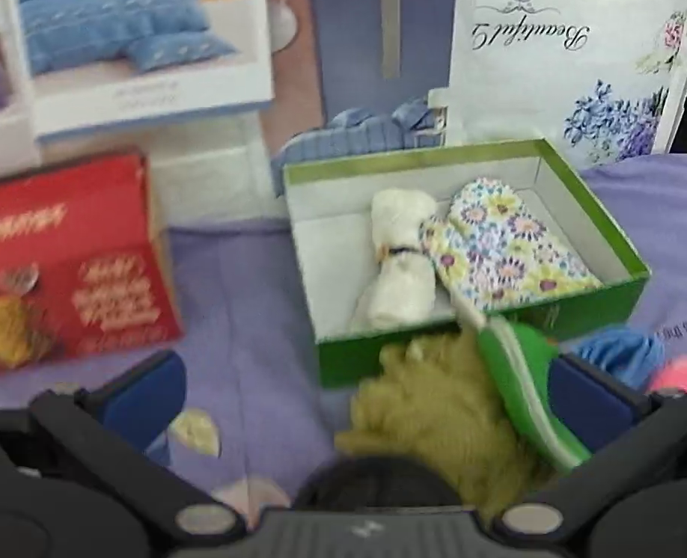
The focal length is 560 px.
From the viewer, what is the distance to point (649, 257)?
520mm

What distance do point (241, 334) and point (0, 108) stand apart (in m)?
0.29

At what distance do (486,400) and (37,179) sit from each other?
33.8 centimetres

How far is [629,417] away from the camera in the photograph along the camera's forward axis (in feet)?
0.33

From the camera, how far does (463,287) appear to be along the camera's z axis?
1.542ft

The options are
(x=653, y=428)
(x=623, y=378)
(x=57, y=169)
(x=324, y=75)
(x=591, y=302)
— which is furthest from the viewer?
(x=324, y=75)

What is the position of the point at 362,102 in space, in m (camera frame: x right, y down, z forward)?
(0.017, -0.160, 0.488)

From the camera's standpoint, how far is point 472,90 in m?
0.51

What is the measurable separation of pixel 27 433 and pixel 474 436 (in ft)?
0.88

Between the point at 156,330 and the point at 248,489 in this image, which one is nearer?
the point at 248,489

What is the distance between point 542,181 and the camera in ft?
1.86

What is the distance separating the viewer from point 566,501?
0.215 feet

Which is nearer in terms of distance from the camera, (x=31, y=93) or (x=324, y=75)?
(x=31, y=93)

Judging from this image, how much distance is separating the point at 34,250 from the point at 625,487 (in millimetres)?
401

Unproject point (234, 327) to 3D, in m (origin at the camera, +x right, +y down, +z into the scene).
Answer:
(-0.093, 0.043, 0.470)

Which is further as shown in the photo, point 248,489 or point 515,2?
point 515,2

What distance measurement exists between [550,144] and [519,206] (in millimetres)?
75

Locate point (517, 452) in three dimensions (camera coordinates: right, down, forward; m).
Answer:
(0.103, 0.106, 0.314)

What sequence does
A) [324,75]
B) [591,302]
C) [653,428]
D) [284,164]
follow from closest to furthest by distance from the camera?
1. [653,428]
2. [591,302]
3. [324,75]
4. [284,164]

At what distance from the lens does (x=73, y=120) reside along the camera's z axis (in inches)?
16.18

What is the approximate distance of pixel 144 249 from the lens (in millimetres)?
389

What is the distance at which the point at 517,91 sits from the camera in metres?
0.52

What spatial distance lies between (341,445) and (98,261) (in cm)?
21.7
